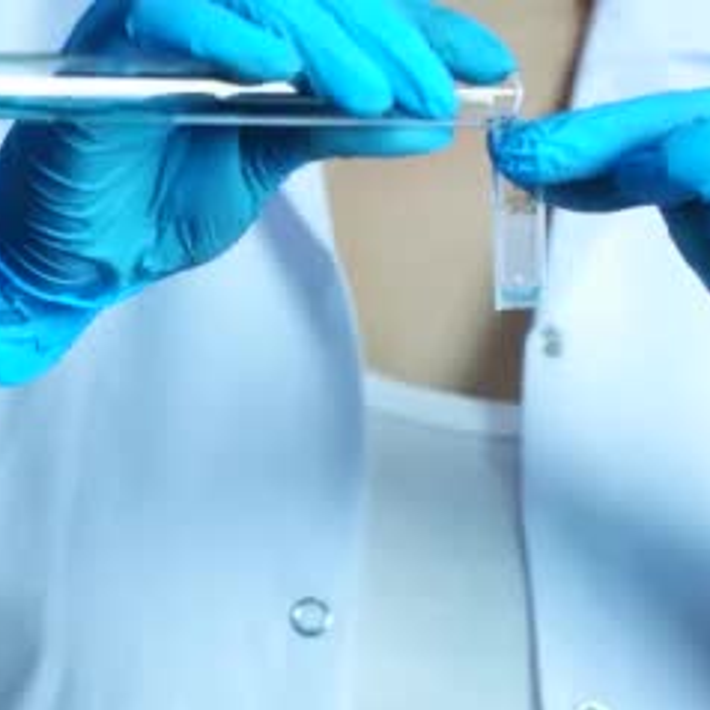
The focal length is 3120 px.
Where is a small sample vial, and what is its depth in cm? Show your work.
Position in the image: (517, 246)
Endpoints: (514, 183), (520, 308)
Size in the image = √((520 - 514)² + (308 - 183)²) = 125 px
Actual size ≈ 3.4 cm
Depth = focal length × actual size / size in the image = 3120 × 3.4 / 125 = 84.9 cm
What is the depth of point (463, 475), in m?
0.912
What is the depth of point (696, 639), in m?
0.906
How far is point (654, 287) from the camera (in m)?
0.950
